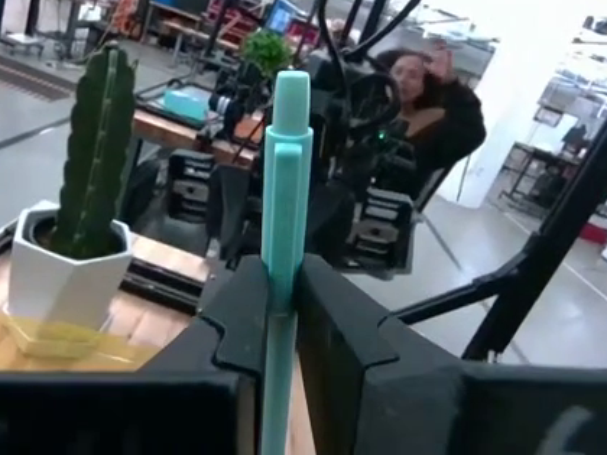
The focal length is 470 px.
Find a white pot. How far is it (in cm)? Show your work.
Pixel: (62, 289)
Edges: (12, 256), (121, 279)
Size in pixels = sqrt((121 - 12)**2 + (279 - 256)**2) = 111 px
True size ~ 12.0 cm
Depth = focal length * true size / size in pixels = 470 * 12.0 / 111 = 50.8 cm
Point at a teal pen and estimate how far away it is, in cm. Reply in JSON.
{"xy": [288, 135], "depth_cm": 9.3}
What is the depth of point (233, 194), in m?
0.339
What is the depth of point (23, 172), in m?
2.891
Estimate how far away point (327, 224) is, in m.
0.327
